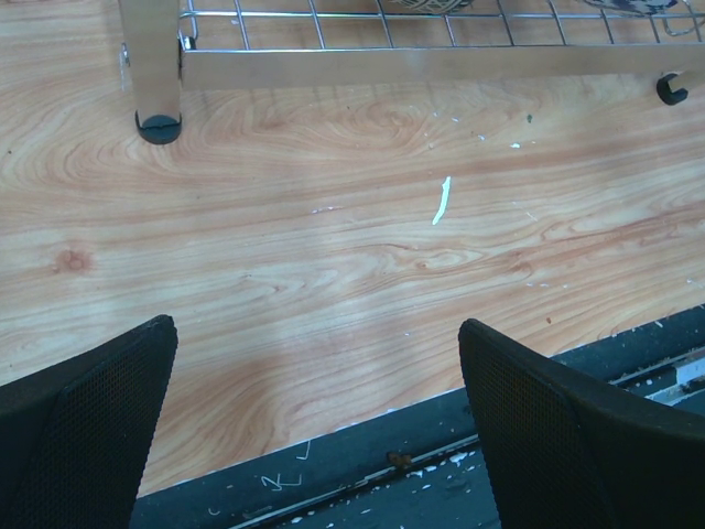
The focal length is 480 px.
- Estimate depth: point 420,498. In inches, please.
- 10.2 inches
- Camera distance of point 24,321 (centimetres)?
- 20.6 centimetres
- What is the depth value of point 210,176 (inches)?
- 9.8 inches
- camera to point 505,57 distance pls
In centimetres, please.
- 24.4 centimetres
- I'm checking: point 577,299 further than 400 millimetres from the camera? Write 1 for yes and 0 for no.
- 0
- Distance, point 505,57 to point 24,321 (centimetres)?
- 26.4 centimetres
